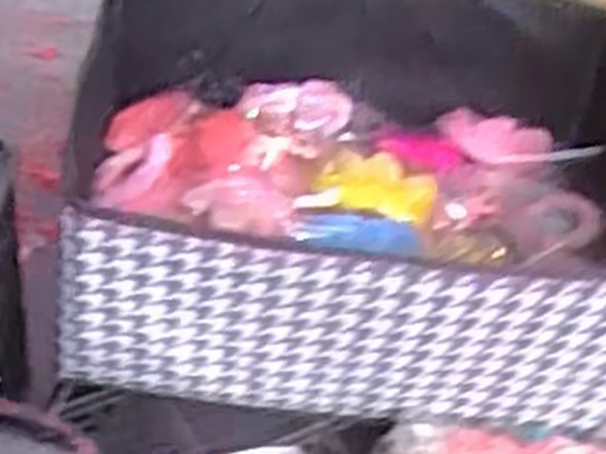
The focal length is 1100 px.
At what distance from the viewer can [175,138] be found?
869 millimetres

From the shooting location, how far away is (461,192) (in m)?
0.87

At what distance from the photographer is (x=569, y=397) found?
758 millimetres

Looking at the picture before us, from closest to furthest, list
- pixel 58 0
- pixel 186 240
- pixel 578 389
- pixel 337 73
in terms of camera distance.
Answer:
pixel 186 240
pixel 578 389
pixel 337 73
pixel 58 0

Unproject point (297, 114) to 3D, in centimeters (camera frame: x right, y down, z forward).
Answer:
(-0.5, -9.0, 89.0)

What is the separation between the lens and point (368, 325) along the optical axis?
689 mm

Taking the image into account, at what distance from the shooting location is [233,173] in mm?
829

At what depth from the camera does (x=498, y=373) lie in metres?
0.73

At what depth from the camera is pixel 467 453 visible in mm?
736

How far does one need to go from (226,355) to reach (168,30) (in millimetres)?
330

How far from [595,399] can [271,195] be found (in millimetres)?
261

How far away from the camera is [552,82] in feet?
2.98

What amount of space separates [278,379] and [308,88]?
0.27 metres

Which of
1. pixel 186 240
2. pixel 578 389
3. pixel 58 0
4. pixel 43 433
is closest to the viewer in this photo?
pixel 43 433

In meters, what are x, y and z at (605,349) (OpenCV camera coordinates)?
(0.184, 0.076, 0.709)

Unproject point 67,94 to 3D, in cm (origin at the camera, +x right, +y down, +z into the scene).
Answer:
(-29.9, -17.0, 138.3)

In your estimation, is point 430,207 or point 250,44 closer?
point 430,207

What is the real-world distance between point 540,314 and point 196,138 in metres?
0.31

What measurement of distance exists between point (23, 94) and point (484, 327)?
92.8 cm

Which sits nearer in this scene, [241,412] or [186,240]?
[186,240]

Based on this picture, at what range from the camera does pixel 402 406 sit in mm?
767

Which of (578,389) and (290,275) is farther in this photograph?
(578,389)

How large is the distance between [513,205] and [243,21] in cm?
26.3
